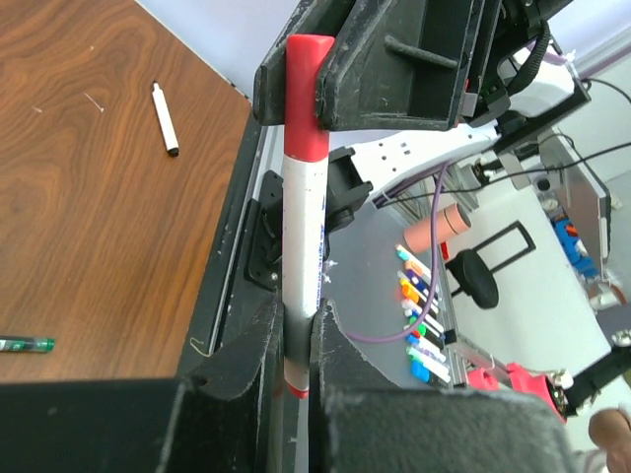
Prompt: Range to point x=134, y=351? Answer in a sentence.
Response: It's 32.5 centimetres away.

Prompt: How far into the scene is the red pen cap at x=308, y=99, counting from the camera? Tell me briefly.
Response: Roughly 9.6 centimetres from the viewpoint.

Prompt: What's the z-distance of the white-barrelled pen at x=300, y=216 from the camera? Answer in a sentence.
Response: The depth is 10.9 centimetres.

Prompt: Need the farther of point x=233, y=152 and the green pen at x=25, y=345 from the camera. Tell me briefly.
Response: Probably point x=233, y=152.

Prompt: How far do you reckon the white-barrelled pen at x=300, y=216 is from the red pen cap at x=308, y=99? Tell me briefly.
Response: Best guess: 3.2 centimetres.

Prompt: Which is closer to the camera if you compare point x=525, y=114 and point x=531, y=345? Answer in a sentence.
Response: Point x=525, y=114 is closest.

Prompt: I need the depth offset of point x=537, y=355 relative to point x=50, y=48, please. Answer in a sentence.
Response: Point x=537, y=355 is 161.1 centimetres farther back.

